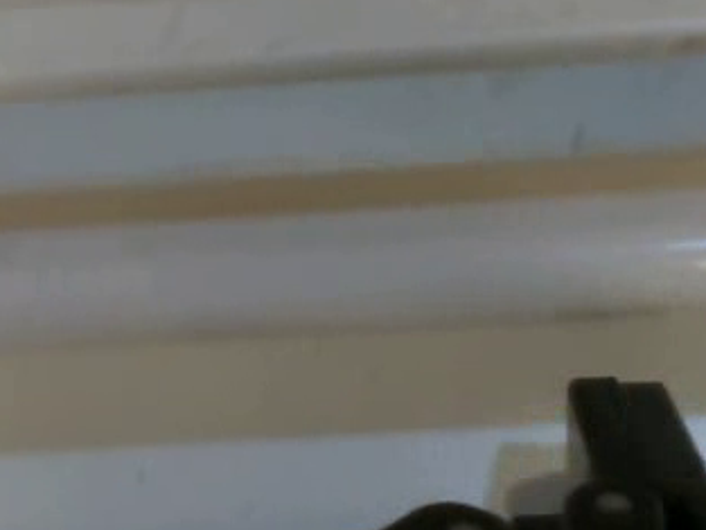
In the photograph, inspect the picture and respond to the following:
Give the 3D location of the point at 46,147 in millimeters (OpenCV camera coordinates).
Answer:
(-60, -23, 268)

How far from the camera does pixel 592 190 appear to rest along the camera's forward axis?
0.178m

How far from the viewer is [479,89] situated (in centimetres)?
26.2

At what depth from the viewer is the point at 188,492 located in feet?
0.830

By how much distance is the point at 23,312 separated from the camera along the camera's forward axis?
0.598 ft

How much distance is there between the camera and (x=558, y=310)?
0.182 m

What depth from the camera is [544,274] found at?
0.177 m

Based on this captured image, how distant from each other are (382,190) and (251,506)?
91mm

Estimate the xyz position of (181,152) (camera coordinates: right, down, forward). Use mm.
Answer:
(-34, -22, 267)

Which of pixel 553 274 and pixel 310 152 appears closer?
pixel 553 274

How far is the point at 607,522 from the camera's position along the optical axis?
0.430 feet

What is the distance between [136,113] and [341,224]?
0.102m

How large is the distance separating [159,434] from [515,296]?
99 millimetres

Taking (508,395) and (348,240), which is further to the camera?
(508,395)

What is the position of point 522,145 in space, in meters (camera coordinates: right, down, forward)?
(0.032, -0.023, 0.259)

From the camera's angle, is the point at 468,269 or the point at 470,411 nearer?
the point at 468,269

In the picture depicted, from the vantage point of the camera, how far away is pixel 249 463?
0.253 meters

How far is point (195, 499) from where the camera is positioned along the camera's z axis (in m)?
0.252

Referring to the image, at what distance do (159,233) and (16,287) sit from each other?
0.79 inches

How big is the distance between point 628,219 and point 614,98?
89 millimetres

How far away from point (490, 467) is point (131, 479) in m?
0.066
